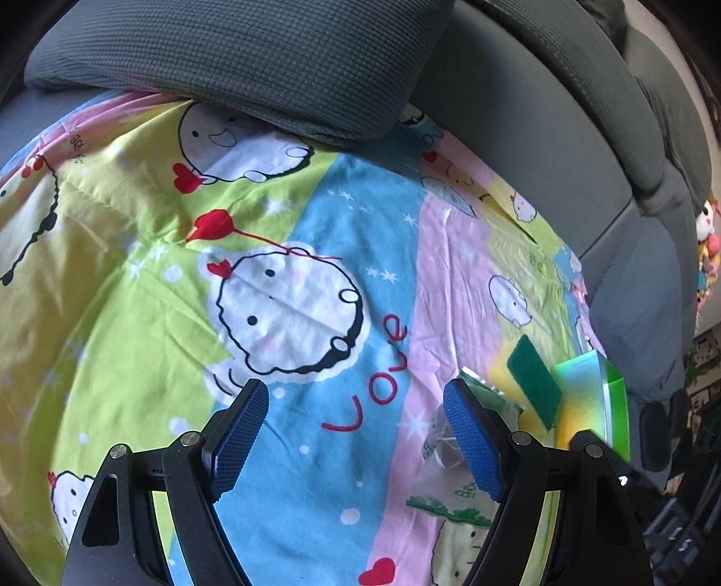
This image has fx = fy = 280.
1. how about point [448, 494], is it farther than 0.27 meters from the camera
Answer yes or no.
no
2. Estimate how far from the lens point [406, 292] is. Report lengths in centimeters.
Approximately 23.4 centimeters.
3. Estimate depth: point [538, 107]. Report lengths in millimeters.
Approximately 326 millimeters.
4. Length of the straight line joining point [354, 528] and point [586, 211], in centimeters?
It comes to 70.8 centimeters.
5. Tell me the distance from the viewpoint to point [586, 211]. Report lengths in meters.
It's 0.446 meters away.
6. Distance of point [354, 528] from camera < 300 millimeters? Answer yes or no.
yes
